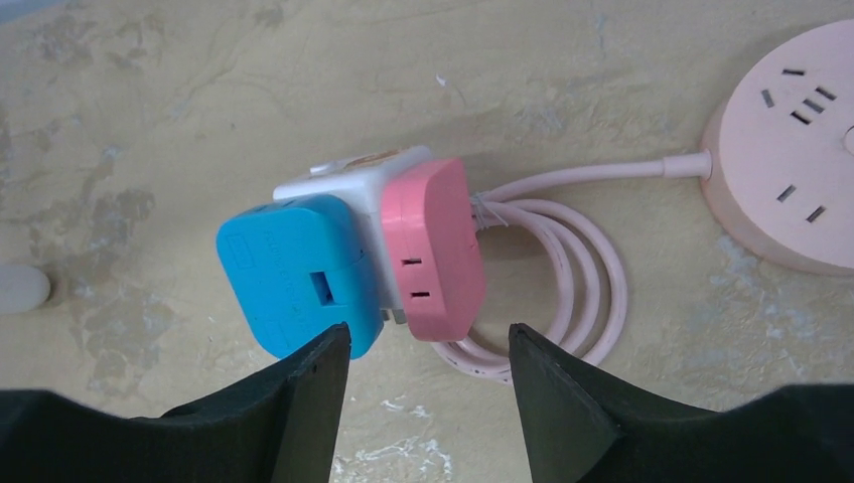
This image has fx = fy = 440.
Suppose the image is rotated so its right edge becomes the top edge. Would the pink plug adapter at (428, 223) be below or above the blue adapter at (294, 261)? Answer: above
For someone standing opposite the camera and facing it, is the pink plug adapter at (428, 223) to their right or left of the blue adapter at (294, 261)? Answer: left
